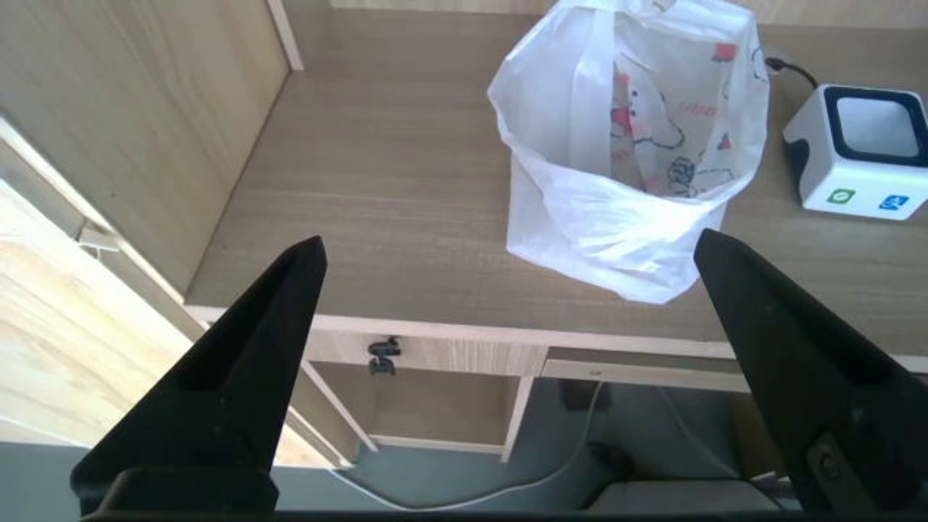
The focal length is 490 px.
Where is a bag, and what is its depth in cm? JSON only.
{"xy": [630, 92], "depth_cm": 50.5}
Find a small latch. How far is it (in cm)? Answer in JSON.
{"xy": [384, 348], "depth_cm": 42.5}
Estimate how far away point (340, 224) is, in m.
0.441
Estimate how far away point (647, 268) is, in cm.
34.4
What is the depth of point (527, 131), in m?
0.455
